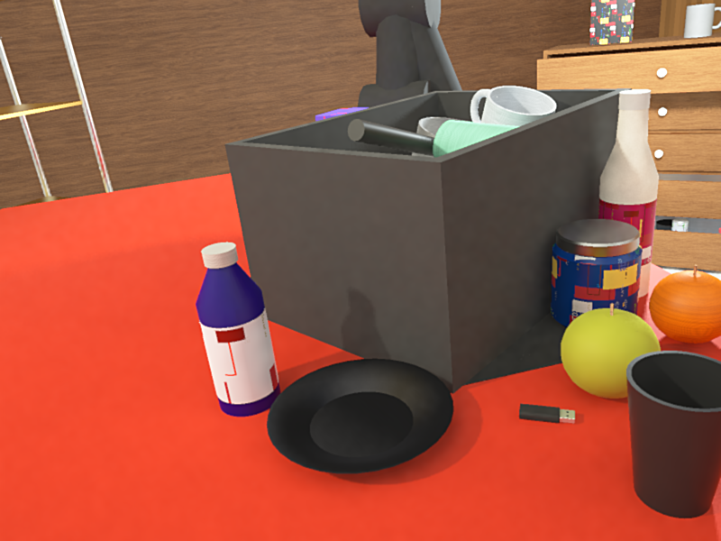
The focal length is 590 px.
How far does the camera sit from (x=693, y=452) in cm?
36.5

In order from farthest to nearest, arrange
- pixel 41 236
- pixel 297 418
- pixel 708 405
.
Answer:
1. pixel 41 236
2. pixel 297 418
3. pixel 708 405

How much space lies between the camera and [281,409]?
1.739ft

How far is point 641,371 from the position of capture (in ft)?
1.344

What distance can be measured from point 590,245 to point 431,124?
327mm

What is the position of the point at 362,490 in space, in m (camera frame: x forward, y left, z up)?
(0.451, -0.002, -0.168)

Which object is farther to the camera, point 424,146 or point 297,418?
point 424,146

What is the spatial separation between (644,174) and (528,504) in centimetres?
39.3

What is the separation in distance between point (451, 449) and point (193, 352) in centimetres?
33.9

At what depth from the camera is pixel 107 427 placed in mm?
562

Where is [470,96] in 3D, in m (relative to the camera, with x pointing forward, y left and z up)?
(0.870, -0.163, 0.257)

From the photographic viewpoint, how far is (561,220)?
653mm

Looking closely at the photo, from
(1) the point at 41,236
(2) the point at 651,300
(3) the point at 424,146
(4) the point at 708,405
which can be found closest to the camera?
(4) the point at 708,405

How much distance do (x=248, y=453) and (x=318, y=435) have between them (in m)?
0.062

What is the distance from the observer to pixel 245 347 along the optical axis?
0.529 meters

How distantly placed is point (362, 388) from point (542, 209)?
10.30 inches

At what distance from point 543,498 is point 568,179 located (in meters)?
0.357

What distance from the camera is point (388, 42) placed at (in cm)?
101.8

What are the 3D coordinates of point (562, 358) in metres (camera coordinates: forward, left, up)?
(0.525, -0.181, -0.078)

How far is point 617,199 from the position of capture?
2.132 feet

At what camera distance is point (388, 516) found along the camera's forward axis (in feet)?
1.391

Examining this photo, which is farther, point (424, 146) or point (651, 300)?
point (424, 146)
